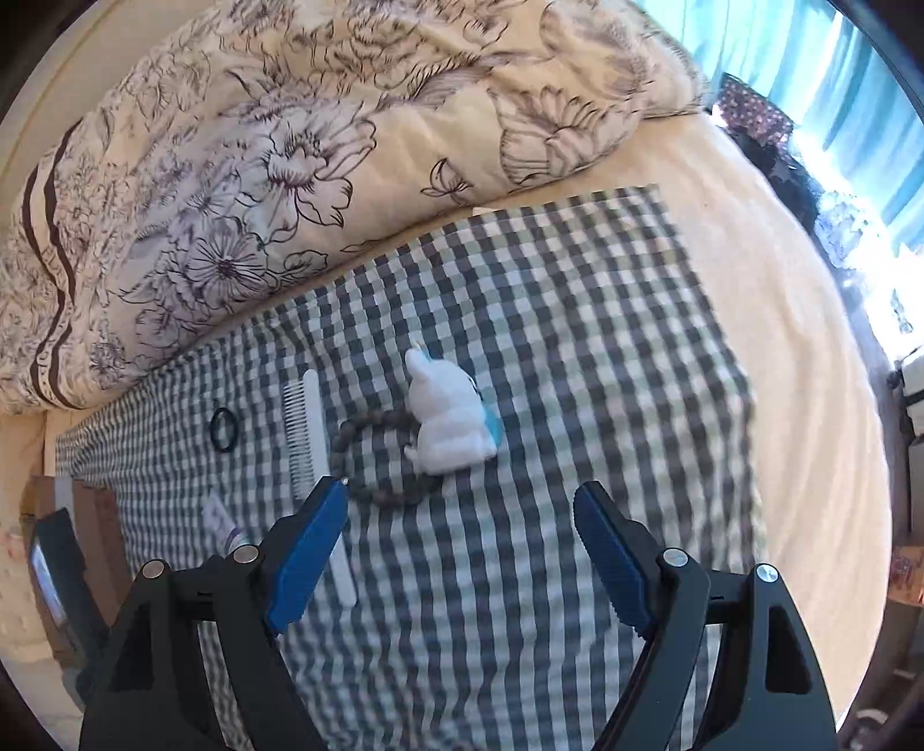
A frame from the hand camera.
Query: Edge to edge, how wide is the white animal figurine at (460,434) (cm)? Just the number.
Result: 4.7
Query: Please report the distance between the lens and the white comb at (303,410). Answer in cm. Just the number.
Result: 24.6
